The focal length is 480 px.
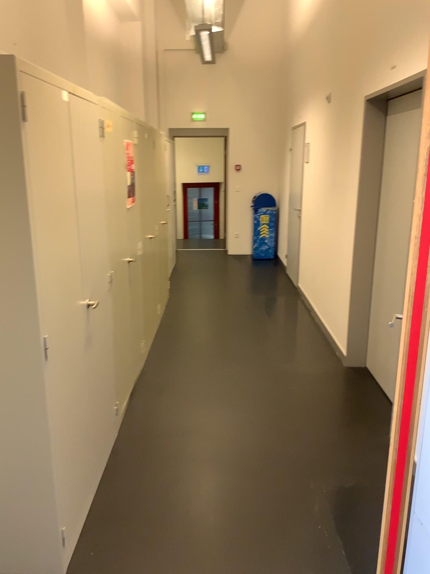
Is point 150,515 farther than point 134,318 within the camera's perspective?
No

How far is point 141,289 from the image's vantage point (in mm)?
3830

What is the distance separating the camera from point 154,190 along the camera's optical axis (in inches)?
181

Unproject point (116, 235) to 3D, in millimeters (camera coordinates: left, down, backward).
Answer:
(582, -270, -2850)

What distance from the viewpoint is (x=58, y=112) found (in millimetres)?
1774

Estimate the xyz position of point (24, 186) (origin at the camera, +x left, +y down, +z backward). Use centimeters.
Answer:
(61, -30, -154)

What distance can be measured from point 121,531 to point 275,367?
1947mm

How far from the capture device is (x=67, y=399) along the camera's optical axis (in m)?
1.93

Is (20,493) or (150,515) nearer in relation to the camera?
(20,493)

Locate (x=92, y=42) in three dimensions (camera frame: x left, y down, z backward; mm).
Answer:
(1120, -2178, -4375)

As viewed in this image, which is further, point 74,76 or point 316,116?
point 316,116

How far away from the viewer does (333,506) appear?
2254 mm

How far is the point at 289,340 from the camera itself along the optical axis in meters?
4.33

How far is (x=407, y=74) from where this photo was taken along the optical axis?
8.09ft

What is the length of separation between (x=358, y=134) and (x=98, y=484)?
9.18 feet

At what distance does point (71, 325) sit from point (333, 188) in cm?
284

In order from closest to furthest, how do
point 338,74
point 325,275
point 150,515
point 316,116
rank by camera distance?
point 150,515
point 338,74
point 325,275
point 316,116

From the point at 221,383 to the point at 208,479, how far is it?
1.10 metres

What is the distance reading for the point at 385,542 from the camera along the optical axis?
1.14 metres

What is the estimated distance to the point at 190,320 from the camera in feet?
16.0

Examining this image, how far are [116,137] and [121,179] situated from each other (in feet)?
0.86

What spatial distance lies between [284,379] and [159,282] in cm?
193

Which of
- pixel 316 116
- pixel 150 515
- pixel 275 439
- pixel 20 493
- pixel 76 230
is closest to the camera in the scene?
pixel 20 493
